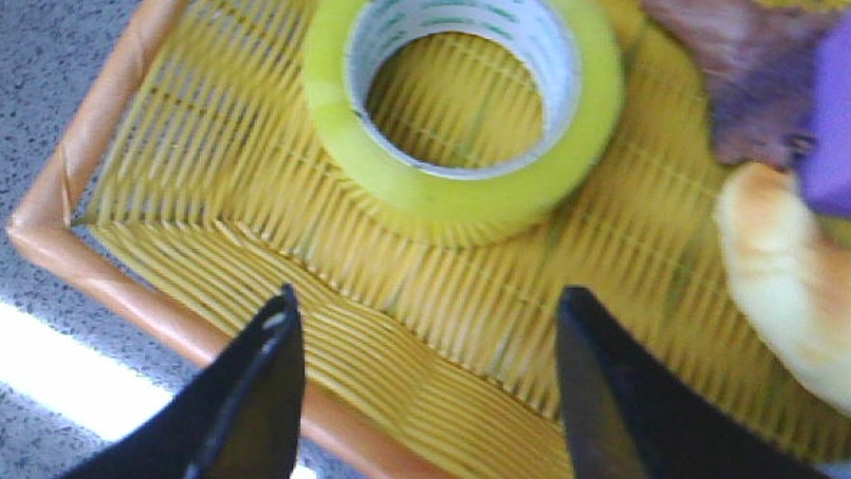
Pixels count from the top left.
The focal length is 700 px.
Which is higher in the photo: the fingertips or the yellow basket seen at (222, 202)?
the yellow basket seen at (222, 202)
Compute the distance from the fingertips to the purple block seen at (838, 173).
18.8 cm
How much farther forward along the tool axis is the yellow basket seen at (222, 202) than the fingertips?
14.5 cm
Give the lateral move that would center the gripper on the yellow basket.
left: 7.5 cm
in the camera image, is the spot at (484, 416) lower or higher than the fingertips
lower
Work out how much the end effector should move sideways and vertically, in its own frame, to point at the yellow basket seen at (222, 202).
left: 7.5 cm, down: 4.1 cm
